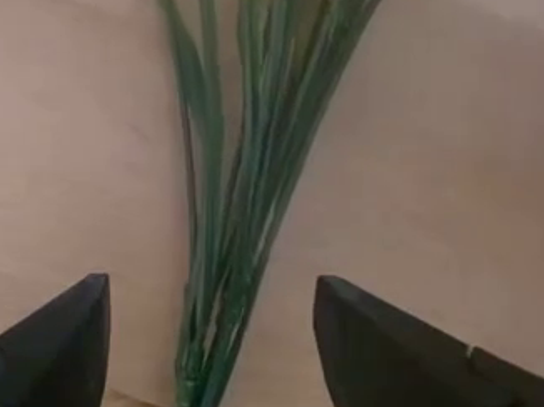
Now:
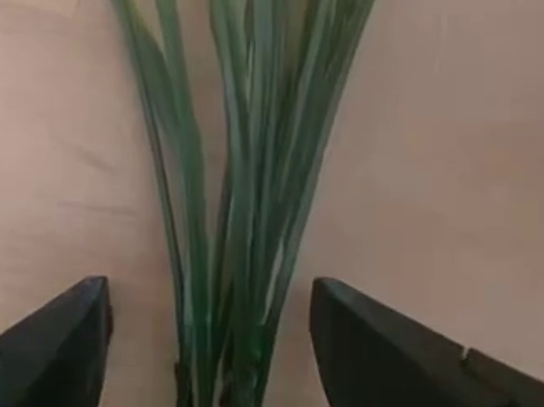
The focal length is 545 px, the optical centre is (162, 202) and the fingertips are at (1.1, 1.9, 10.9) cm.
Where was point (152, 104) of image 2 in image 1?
[186, 95]
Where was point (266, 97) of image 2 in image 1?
[273, 91]
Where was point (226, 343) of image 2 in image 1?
[226, 273]
